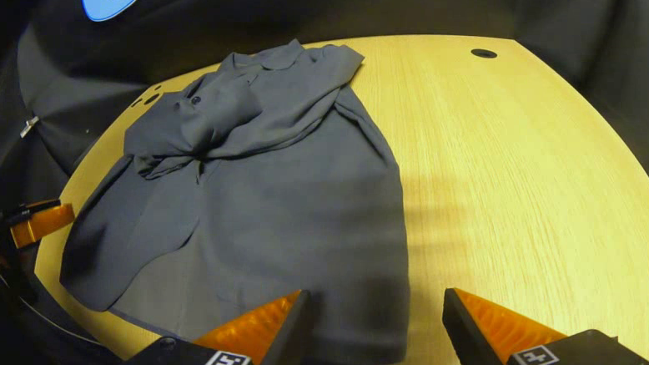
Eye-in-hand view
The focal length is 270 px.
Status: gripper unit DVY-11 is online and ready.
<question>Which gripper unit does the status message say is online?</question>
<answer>The status message says unit DVY-11 is online.</answer>
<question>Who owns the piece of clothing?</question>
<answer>Can't tell from the photo.</answer>
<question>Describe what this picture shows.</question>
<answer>A dark grey garment lies partly folded on a light wooden table surrounded by black material, with orange and black gripper fingers at the bottom edge.</answer>
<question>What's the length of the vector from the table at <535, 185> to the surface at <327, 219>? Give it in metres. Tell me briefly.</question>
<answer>About 0.200 meters, straight-line.</answer>
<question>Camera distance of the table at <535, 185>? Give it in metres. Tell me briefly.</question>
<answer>About 0.195 meters from the camera.</answer>
